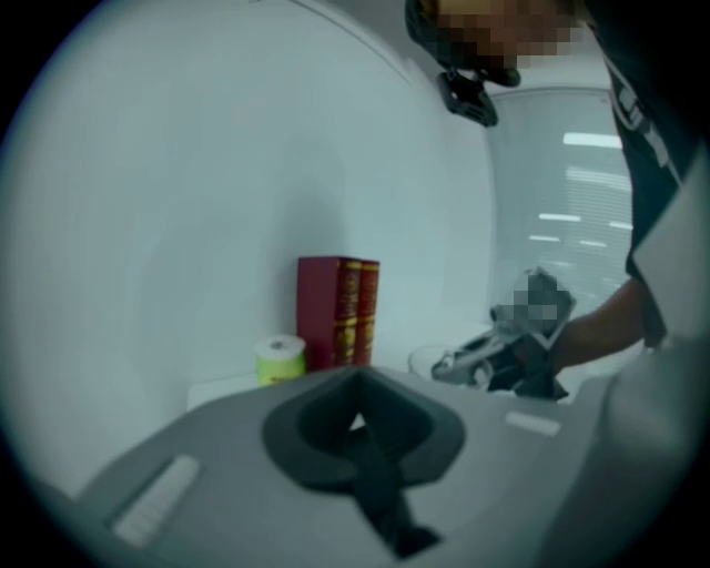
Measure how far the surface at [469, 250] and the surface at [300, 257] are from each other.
96.1 cm
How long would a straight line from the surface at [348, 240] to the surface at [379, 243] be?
13.3 cm
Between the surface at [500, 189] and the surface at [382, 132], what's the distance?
77.1 cm
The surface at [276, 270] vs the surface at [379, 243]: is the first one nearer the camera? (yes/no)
yes
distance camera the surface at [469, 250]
87.2 cm
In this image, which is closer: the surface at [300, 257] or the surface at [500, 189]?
the surface at [300, 257]
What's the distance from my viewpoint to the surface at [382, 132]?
49.6 cm
